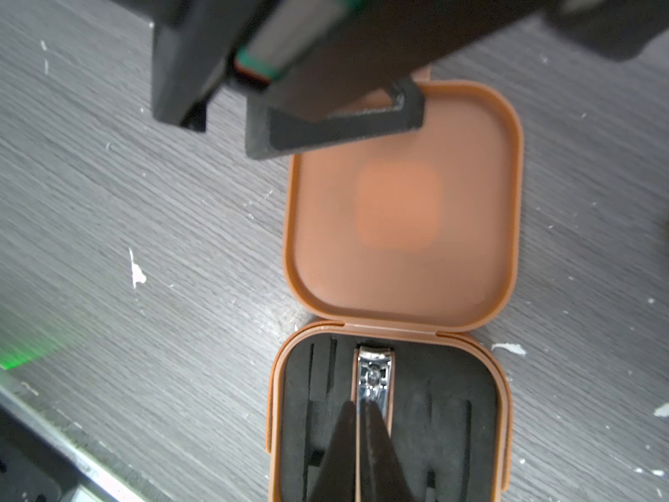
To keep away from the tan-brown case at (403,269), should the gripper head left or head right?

left

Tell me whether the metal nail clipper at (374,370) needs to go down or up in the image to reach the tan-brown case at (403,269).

up

